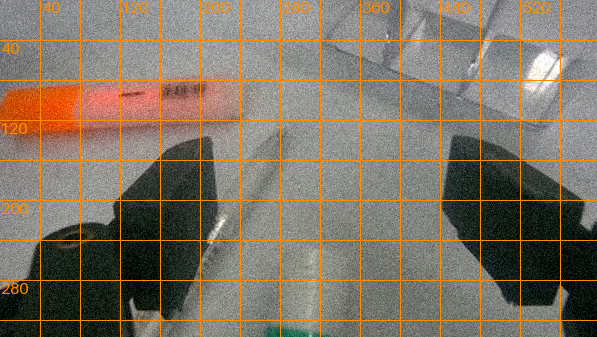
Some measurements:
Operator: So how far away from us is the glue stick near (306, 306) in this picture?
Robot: 4.4 inches.
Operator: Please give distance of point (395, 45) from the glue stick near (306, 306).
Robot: 5.1 inches.
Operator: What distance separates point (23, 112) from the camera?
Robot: 6.9 inches.
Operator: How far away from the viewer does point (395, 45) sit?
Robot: 6.9 inches.
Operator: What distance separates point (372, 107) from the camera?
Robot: 7.1 inches.
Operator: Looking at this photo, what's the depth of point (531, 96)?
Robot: 6.1 inches.
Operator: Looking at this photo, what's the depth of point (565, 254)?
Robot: 2.7 inches.
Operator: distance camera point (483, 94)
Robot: 6.6 inches.
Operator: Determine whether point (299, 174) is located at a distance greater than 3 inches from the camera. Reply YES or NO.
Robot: YES.
